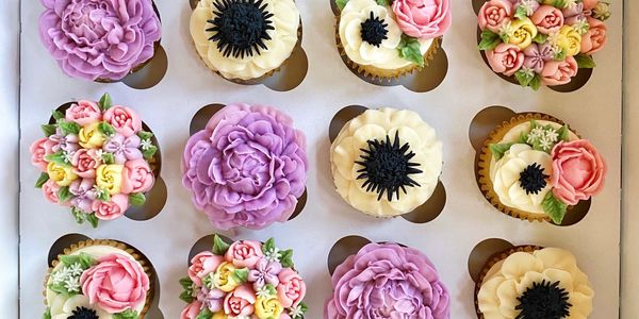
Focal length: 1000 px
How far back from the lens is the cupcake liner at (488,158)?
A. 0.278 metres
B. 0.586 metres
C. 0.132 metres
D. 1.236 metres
B. 0.586 metres

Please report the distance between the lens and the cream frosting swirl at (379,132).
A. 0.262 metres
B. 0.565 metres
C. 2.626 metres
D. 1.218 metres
B. 0.565 metres

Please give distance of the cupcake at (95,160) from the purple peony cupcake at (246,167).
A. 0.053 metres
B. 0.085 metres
B. 0.085 metres

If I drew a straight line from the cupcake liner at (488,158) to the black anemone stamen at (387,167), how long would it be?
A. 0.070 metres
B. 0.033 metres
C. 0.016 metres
A. 0.070 metres

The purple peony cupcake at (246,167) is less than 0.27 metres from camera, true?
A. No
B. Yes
A. No

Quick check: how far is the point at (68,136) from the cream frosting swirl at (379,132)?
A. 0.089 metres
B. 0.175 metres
B. 0.175 metres

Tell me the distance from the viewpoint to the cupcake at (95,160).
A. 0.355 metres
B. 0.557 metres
B. 0.557 metres

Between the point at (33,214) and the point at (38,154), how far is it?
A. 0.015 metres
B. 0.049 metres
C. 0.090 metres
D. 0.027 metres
B. 0.049 metres

